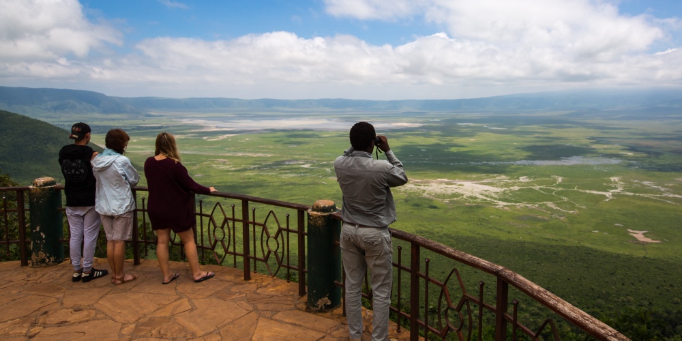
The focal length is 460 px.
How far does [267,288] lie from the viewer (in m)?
5.08

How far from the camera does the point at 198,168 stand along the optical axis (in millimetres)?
58344

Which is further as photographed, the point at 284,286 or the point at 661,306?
the point at 661,306

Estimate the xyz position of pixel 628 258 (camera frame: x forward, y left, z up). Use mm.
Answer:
(25484, -15914, -4889)

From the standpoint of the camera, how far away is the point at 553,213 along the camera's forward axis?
35.8 metres

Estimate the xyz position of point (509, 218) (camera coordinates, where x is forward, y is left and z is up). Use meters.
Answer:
(34.25, -12.56, -3.58)

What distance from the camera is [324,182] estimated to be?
48.0m

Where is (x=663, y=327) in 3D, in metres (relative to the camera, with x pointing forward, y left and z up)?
(14.09, -9.89, -4.81)

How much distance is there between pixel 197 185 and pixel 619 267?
25.5 meters

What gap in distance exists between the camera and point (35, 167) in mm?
50594

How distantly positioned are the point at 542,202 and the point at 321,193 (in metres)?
19.5

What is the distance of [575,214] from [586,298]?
58.4 feet

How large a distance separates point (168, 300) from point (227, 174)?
50.1m

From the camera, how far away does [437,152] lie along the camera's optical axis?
7694 cm

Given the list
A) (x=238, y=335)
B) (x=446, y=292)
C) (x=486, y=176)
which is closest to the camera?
(x=446, y=292)

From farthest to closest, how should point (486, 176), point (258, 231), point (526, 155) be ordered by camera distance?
point (526, 155)
point (486, 176)
point (258, 231)

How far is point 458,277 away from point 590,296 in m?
19.5

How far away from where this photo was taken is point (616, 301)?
19.1 metres

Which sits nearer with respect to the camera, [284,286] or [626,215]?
[284,286]

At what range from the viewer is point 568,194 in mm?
42531

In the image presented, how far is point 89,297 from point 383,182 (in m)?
3.45

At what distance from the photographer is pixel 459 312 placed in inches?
129

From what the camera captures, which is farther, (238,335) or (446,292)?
(238,335)
